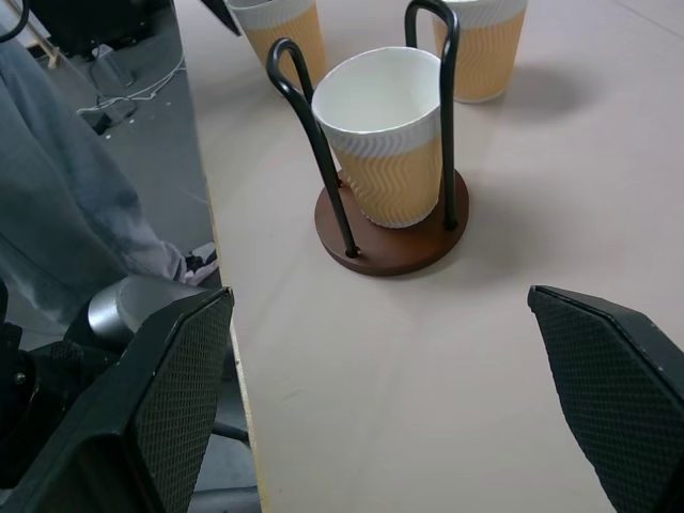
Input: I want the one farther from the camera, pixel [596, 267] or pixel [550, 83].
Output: pixel [550, 83]
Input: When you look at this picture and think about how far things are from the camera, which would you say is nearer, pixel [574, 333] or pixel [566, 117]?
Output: pixel [574, 333]
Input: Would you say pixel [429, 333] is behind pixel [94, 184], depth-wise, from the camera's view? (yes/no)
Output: no
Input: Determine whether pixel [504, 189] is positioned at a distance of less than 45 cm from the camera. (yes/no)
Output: yes
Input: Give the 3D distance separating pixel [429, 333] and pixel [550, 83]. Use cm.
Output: 23.3 cm
